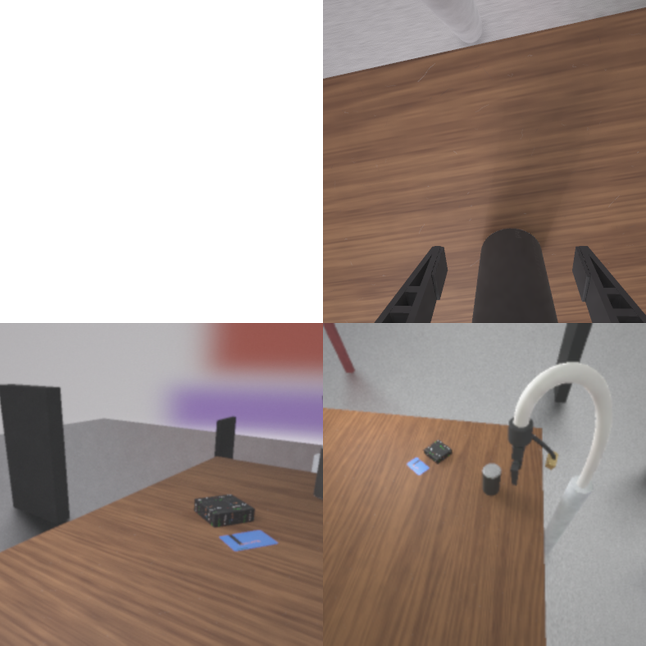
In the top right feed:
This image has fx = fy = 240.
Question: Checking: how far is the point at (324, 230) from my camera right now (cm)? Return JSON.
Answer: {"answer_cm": 26.6}

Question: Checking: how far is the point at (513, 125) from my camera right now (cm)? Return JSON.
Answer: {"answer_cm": 21.5}

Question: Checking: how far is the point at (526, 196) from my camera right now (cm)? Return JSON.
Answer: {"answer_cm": 23.6}

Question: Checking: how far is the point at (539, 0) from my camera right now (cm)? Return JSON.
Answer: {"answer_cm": 77.1}

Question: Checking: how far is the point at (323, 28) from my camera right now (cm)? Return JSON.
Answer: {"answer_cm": 84.5}

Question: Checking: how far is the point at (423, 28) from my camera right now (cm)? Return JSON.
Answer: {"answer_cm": 82.2}

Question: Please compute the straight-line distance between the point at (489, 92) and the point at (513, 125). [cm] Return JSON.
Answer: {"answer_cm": 3.5}

